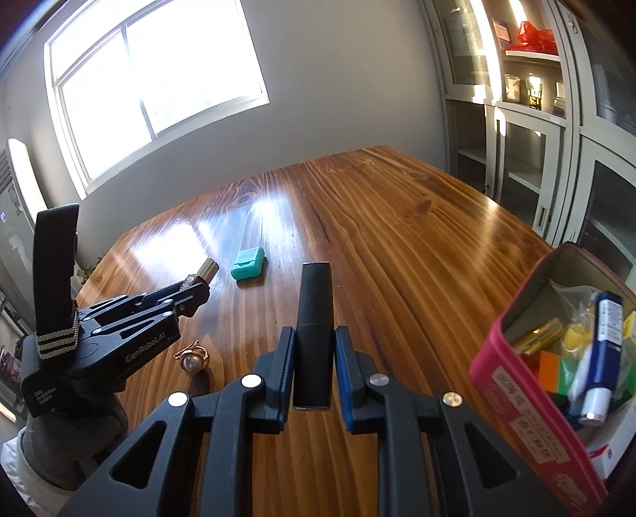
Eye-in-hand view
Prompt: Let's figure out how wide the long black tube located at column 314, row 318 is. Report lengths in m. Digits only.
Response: 0.019

